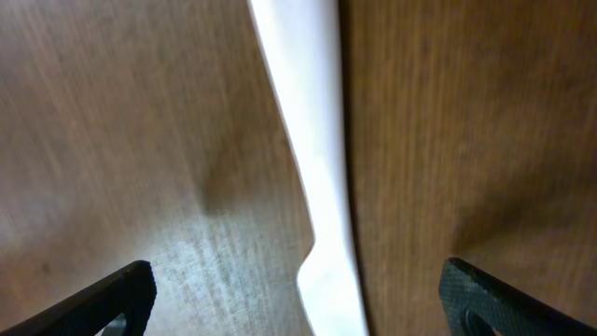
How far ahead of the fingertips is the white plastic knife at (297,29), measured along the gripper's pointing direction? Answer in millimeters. 22 millimeters
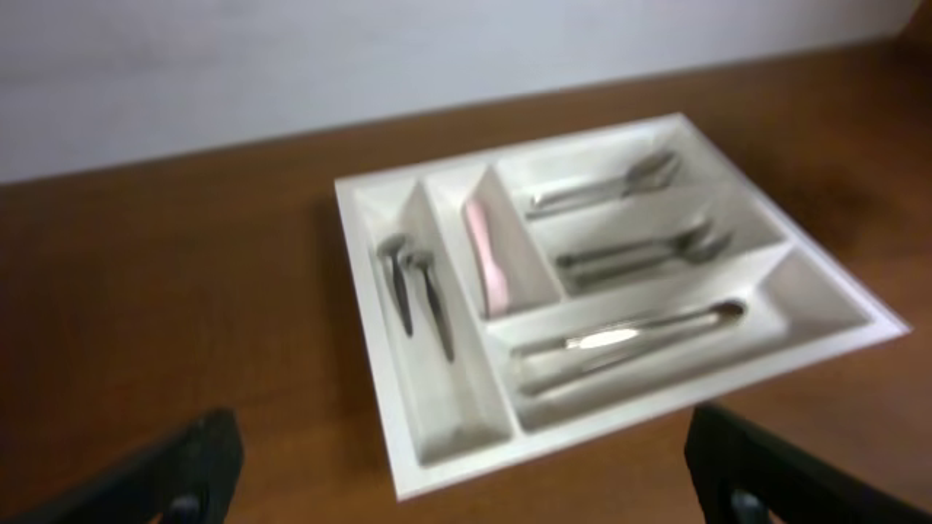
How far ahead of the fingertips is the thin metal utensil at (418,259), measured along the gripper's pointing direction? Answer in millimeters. 371 millimeters
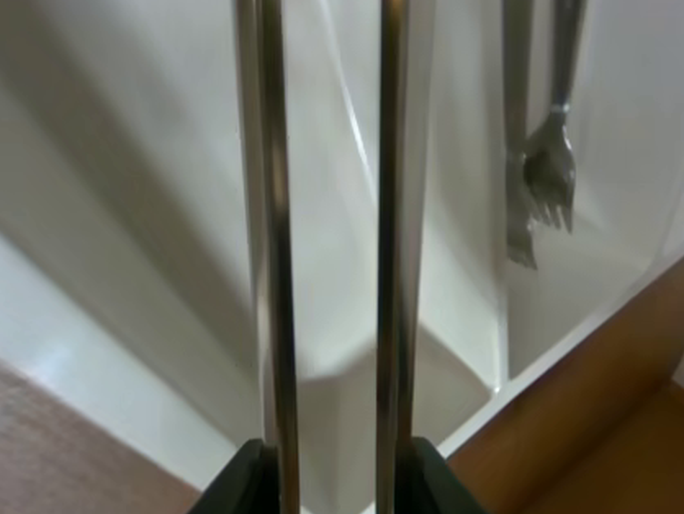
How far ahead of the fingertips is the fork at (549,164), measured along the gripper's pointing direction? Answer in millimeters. 155 millimeters
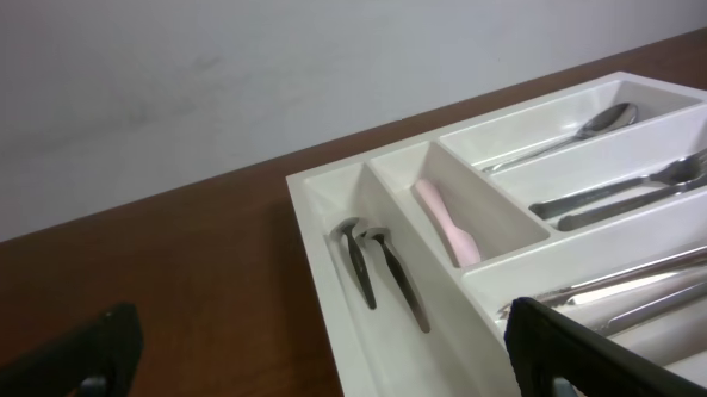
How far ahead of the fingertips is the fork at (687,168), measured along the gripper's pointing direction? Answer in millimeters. 255 millimeters
